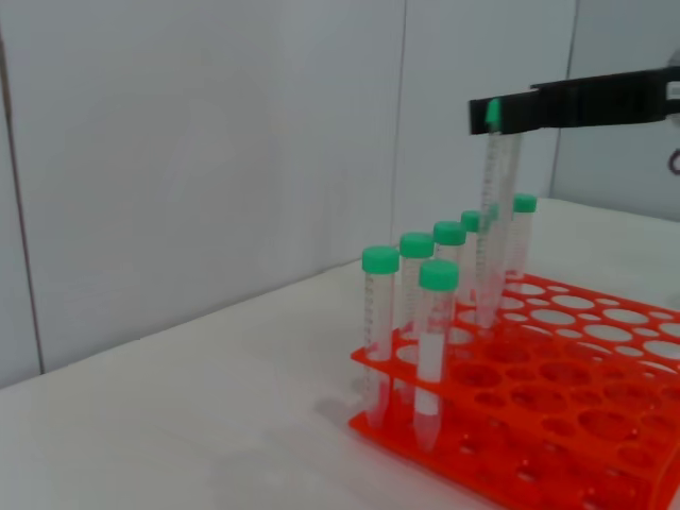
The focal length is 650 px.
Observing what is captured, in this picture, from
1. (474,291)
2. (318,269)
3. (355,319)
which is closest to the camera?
(474,291)

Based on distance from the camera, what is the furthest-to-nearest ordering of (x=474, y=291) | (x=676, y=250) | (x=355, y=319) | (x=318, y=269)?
(x=676, y=250), (x=318, y=269), (x=355, y=319), (x=474, y=291)

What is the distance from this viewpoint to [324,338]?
0.51 meters

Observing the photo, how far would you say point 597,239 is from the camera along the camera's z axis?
0.78 metres

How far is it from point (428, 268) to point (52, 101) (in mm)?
267

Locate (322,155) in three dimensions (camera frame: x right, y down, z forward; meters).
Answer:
(-0.010, -0.096, 0.608)

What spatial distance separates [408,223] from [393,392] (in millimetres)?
372

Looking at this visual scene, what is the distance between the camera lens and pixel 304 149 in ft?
1.93

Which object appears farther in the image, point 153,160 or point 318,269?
point 318,269

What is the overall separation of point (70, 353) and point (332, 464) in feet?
0.73

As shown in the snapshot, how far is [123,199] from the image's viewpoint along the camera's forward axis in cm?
47.5

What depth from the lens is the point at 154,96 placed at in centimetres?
47.0

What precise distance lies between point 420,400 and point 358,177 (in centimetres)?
33.8

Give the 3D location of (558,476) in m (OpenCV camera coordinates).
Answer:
(0.119, 0.115, 0.344)

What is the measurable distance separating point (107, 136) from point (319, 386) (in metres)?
0.23

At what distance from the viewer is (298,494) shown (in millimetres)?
339

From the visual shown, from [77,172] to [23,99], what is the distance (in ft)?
0.19

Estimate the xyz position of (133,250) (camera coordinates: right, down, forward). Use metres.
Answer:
(-0.151, -0.006, 0.491)

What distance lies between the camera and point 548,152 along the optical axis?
0.93 m

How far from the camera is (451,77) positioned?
2.350 ft

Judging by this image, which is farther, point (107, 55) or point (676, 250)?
point (676, 250)

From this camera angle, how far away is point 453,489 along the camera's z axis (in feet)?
1.14
